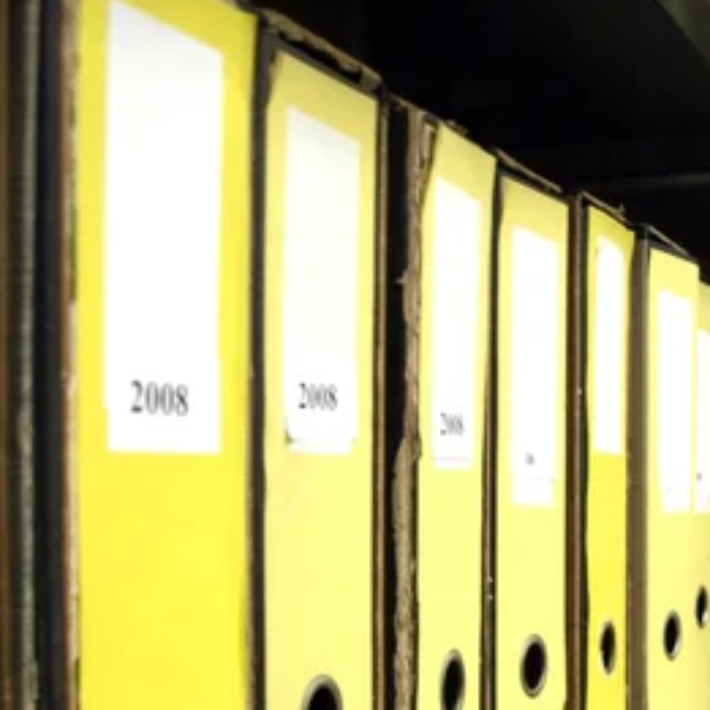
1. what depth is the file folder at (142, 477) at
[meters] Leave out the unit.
0.689
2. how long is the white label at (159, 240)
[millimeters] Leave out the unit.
129
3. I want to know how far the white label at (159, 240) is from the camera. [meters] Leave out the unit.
0.693
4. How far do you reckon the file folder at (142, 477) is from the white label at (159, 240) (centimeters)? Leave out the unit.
7.1
